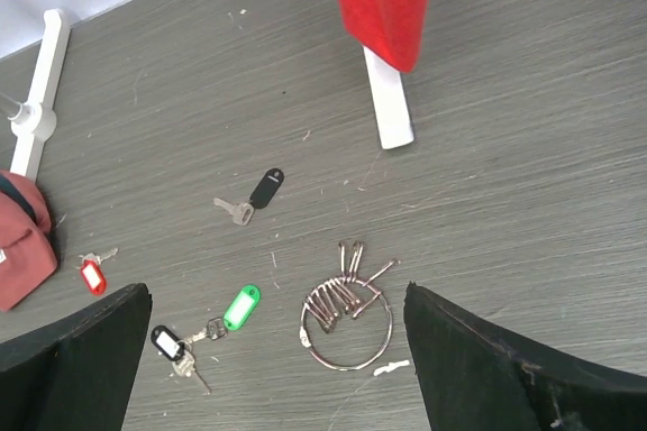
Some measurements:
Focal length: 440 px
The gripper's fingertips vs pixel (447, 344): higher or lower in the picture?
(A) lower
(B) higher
B

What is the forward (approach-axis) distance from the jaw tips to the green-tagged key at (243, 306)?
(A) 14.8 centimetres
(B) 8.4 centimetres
A

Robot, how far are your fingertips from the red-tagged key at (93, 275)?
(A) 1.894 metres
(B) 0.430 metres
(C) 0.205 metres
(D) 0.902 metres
B

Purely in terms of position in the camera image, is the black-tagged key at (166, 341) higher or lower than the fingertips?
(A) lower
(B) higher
A

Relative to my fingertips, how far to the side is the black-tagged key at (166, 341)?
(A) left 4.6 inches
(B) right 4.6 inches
A

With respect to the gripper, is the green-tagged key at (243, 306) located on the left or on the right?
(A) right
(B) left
B

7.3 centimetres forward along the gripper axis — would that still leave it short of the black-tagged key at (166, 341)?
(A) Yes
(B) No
A

